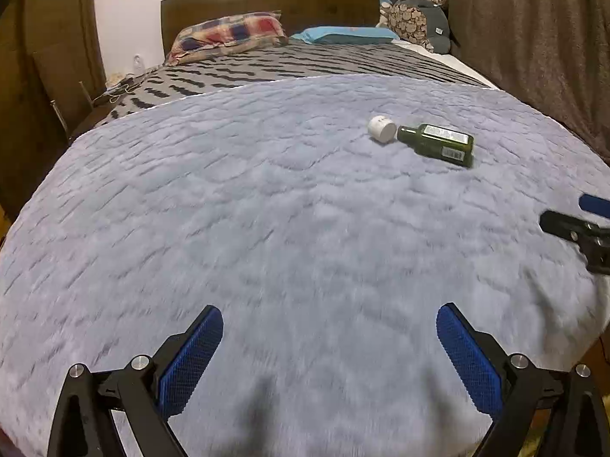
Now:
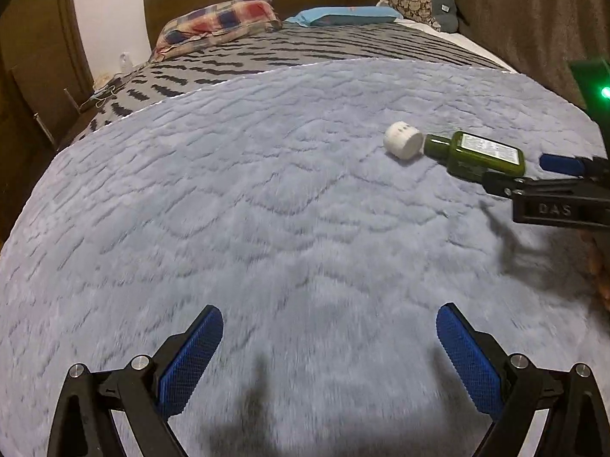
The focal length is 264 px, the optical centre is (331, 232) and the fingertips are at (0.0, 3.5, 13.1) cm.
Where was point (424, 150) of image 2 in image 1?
[397, 136]
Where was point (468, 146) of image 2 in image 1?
[429, 132]
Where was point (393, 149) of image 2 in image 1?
[374, 135]
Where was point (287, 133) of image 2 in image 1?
[297, 124]
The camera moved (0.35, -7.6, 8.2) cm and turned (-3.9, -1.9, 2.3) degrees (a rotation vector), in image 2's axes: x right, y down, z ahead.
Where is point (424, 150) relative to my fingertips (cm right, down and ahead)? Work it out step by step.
Match in image 1: (397, 136)
Lens distortion: too large to triangulate
Depth ≈ 24.5 cm
Right of the camera ≈ 9.3 cm
Down from the camera ≈ -8.3 cm
From the fingertips = (right, down, depth) - fingertips = (9.3, -8.3, 24.5) - (0.0, 3.5, 13.1) = (9.3, -11.8, 11.4) cm
Between the fingers? no
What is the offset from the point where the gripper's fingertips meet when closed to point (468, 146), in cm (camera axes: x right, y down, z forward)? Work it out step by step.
Match in image 1: (429, 132)
Lens distortion: too large to triangulate
Depth ≈ 21.5 cm
Right of the camera ≈ 12.9 cm
Down from the camera ≈ -8.1 cm
From the fingertips = (right, down, depth) - fingertips = (12.9, -8.1, 21.5) - (0.0, 3.5, 13.1) = (12.9, -11.6, 8.4) cm
Between the fingers? no
